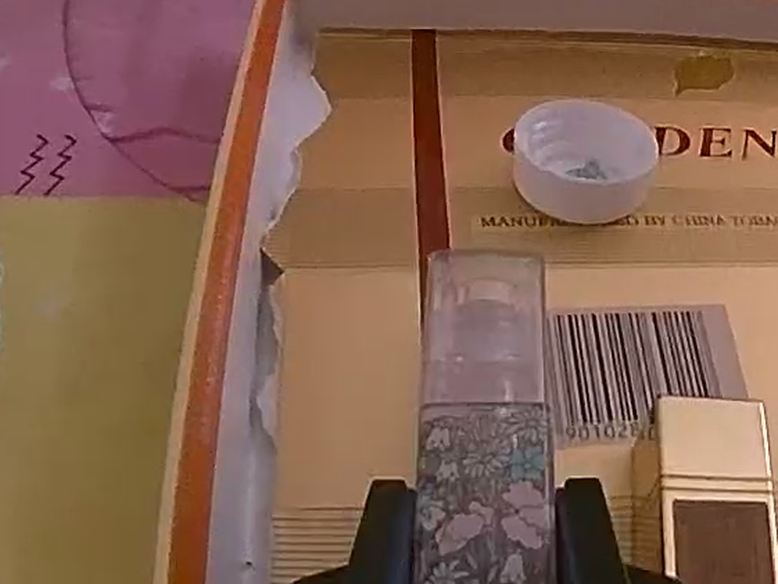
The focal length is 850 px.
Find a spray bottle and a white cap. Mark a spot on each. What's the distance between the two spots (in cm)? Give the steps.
Spray bottle: pixel (480, 538), depth ≈ 11.3 cm
White cap: pixel (581, 156), depth ≈ 17.9 cm
Offset in the image plane ≈ 6.5 cm
Depth offset = 17.9 − 11.3 = 6.6 cm
Distance = √(offset in the image plane² + depth offset²) = √(6.5² + 6.6²) = 9.3 cm
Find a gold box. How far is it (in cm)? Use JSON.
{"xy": [713, 508], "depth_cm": 11.9}
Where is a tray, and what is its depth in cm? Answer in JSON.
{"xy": [221, 204], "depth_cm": 13.6}
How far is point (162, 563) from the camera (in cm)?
9.6
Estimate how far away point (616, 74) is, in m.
0.21
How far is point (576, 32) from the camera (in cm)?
22.4
